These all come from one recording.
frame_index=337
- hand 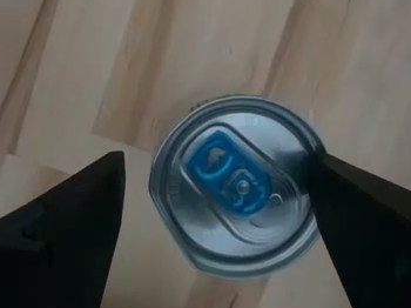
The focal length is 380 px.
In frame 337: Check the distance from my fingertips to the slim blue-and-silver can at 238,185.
Roughly 7 mm
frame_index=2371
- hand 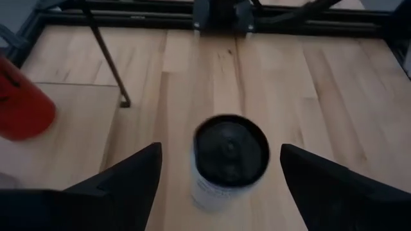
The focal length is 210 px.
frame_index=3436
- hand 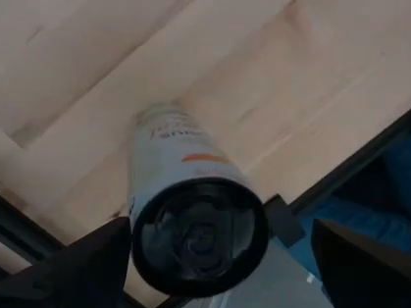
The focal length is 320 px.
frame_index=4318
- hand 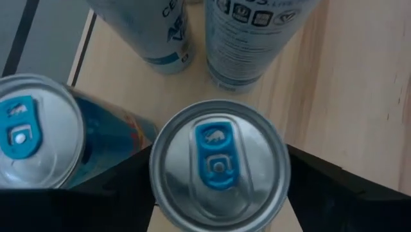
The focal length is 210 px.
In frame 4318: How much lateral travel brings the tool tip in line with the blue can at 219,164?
5 mm to the left
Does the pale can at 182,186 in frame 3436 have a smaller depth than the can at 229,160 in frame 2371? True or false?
True
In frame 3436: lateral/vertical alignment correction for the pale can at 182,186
16 mm to the left, 14 mm up
